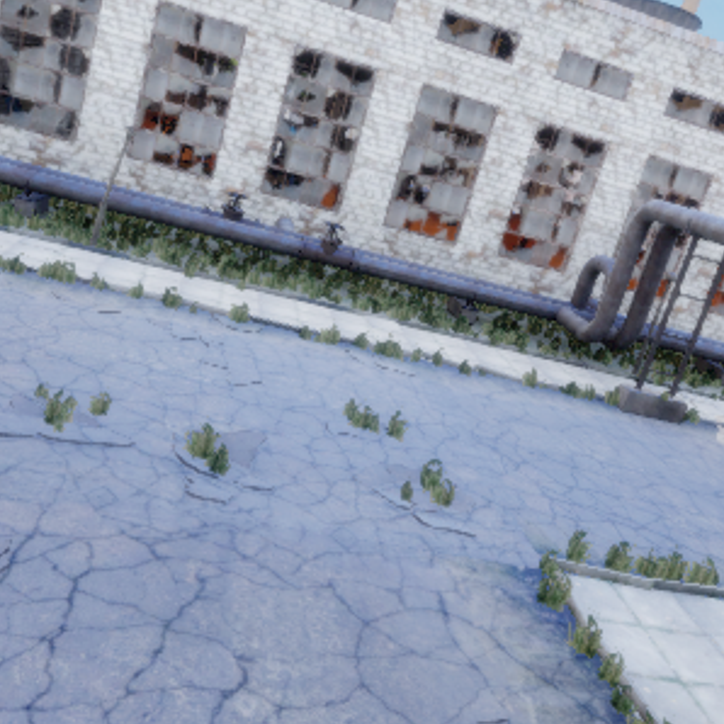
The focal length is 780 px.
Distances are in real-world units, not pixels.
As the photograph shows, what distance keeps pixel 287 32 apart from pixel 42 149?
351 inches

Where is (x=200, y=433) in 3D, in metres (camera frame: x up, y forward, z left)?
(-0.99, 11.30, 2.27)

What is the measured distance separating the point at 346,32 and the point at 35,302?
49.6 feet

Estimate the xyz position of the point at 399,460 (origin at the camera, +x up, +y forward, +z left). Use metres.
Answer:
(-1.62, 13.20, -0.67)

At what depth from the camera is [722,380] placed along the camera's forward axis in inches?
1052

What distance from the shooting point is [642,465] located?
16.4 m

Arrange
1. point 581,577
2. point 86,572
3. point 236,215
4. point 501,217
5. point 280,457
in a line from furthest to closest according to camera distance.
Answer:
point 501,217 > point 236,215 > point 280,457 > point 581,577 > point 86,572

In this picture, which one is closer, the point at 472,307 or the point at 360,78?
the point at 472,307

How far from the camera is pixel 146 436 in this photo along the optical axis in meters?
11.6

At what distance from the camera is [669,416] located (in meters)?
20.2

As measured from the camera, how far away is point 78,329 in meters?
14.9

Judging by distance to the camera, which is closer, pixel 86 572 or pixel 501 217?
pixel 86 572

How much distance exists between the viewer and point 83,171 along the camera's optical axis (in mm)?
25949

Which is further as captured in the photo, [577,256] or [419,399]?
[577,256]

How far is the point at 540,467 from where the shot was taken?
14646mm

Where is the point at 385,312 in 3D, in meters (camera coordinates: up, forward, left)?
(1.54, 23.06, -0.75)

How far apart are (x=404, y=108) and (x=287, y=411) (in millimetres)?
16208

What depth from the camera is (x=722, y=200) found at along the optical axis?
29.2 m

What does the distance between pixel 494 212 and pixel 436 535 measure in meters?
19.3

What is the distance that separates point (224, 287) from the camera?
2070cm

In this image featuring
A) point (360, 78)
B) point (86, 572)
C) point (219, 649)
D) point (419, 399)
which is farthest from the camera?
point (360, 78)

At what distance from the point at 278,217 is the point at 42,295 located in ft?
40.2

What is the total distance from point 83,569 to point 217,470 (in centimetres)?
288
